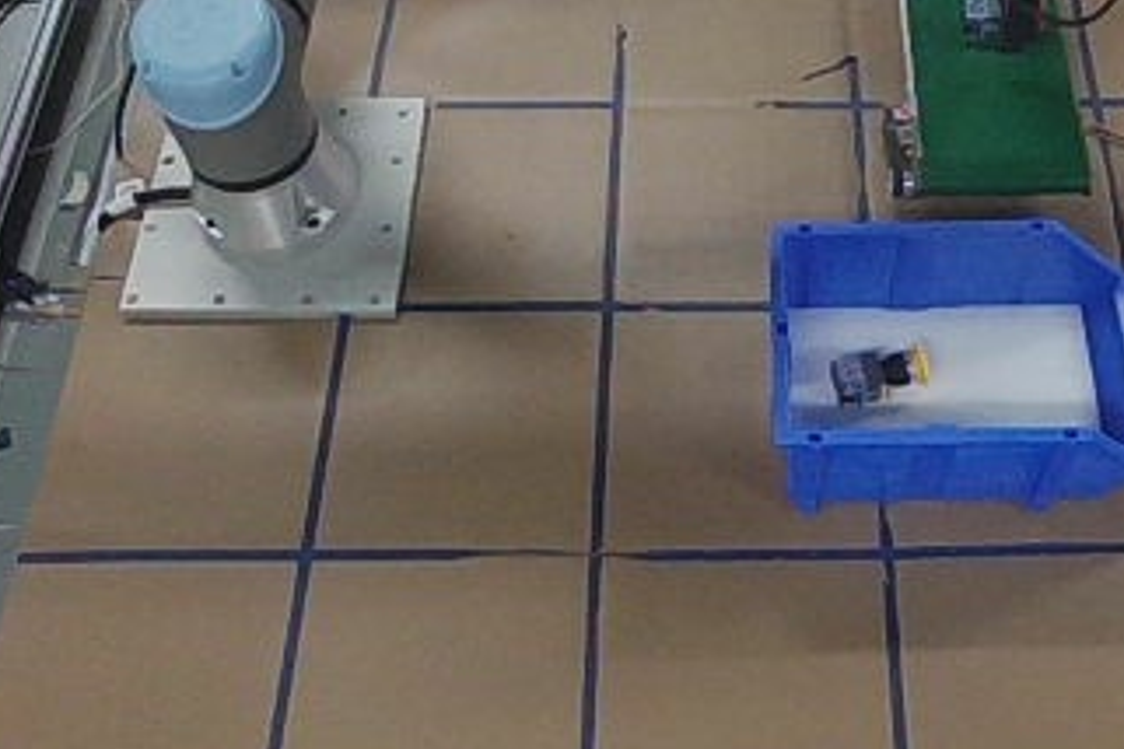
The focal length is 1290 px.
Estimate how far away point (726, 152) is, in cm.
126.5
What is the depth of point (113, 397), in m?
1.141
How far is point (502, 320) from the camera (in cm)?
117.8
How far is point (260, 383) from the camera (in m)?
1.147
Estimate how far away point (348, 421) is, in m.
1.127
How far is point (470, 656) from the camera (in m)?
1.024
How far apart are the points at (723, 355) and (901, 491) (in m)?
0.204
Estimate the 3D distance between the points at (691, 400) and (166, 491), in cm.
45.1
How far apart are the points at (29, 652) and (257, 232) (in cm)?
39.8
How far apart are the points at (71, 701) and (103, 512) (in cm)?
16.0
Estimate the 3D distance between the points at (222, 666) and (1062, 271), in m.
0.757
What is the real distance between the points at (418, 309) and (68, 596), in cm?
37.2
